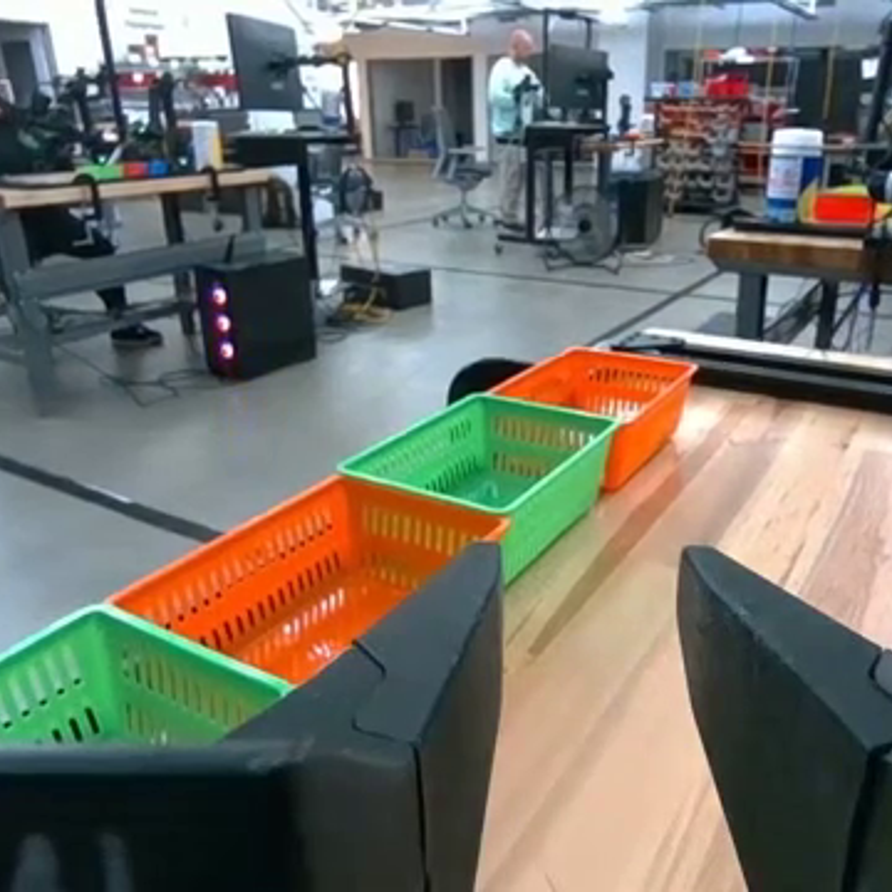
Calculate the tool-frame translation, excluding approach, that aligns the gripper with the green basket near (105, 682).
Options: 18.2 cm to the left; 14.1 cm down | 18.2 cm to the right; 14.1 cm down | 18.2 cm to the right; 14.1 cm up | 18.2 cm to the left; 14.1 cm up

18.2 cm to the left; 14.1 cm down

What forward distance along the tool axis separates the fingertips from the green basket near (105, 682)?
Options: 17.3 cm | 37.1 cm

17.3 cm

